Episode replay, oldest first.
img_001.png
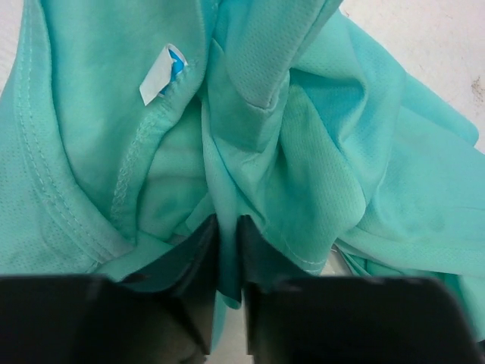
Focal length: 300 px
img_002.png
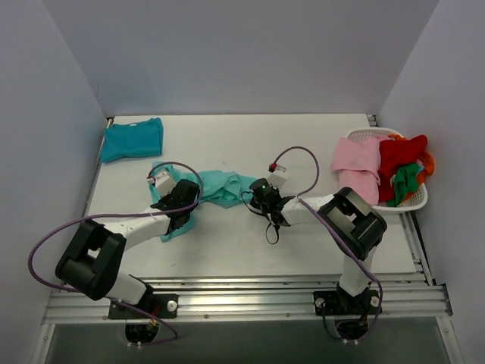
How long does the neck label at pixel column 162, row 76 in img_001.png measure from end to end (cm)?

2.7 cm

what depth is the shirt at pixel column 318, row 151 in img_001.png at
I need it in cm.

12.9 cm

